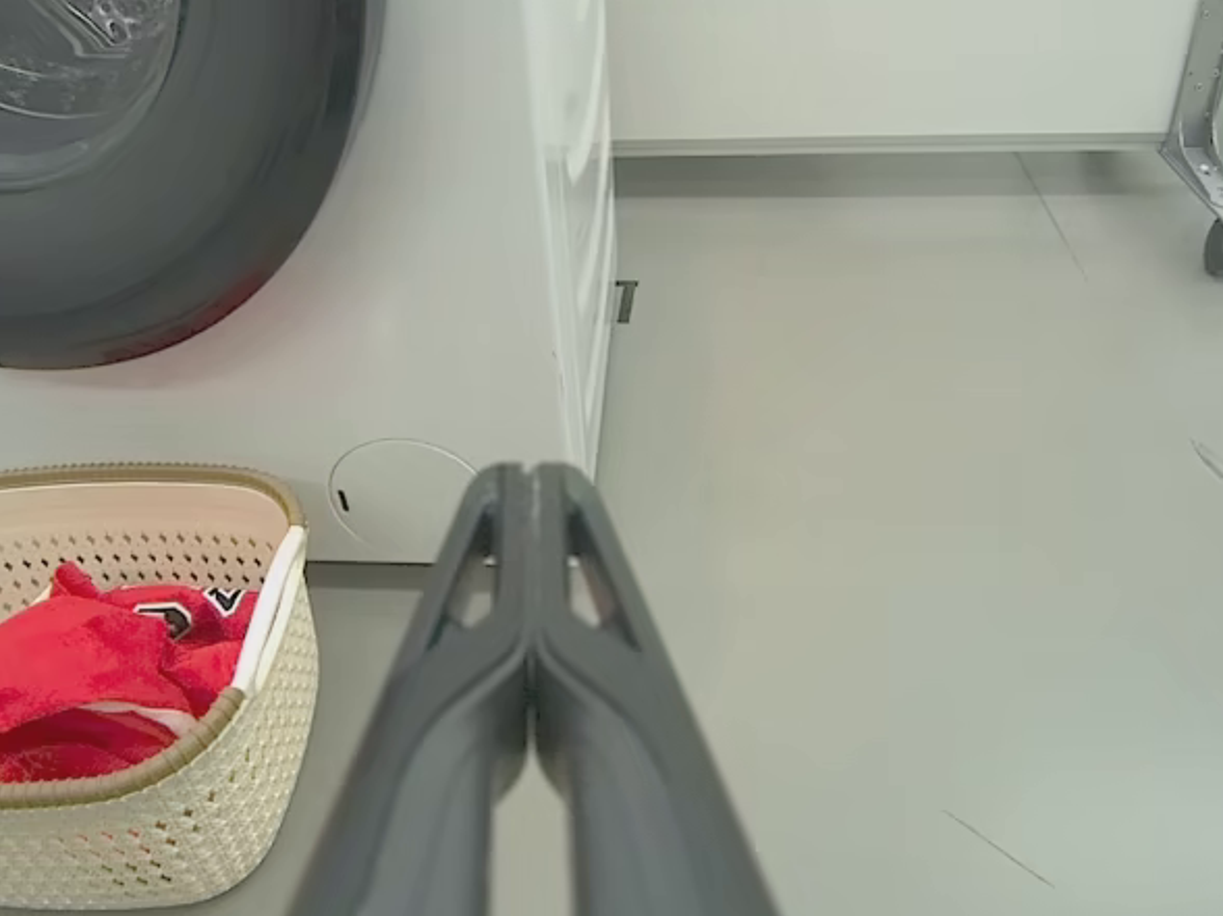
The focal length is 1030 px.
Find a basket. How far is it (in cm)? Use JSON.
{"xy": [144, 836], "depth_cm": 46.5}
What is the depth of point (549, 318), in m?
0.557
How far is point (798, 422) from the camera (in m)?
0.827
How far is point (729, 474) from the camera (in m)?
0.783
